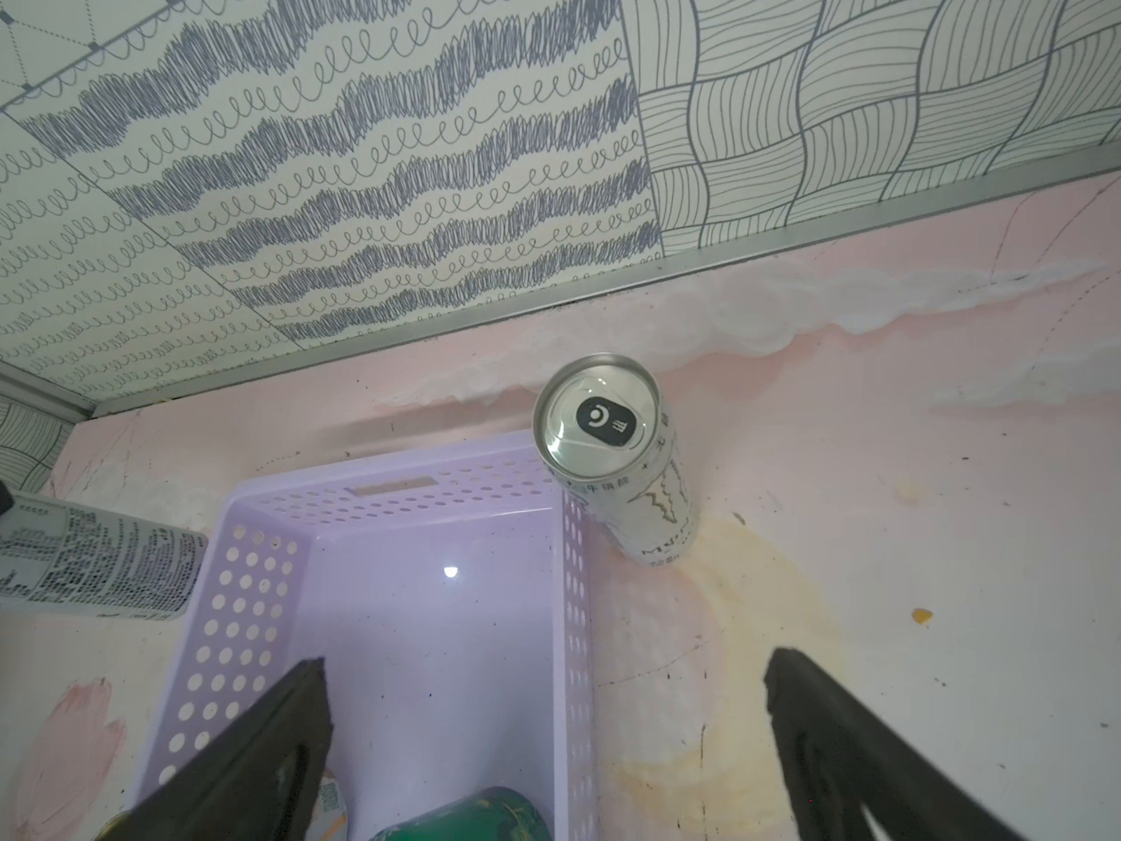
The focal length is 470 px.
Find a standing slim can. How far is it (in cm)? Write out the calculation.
Pixel: (611, 450)
Edges: (560, 482), (674, 443)
Apparent span = √((674 − 560)² + (482 − 443)²) = 120 px
Real span ≈ 4.7 cm
Depth = focal length × real span ÷ apparent span = 470 × 4.7 ÷ 120 = 18.4 cm
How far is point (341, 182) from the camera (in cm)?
36.5
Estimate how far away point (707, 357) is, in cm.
34.7
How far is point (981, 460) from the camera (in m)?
0.260
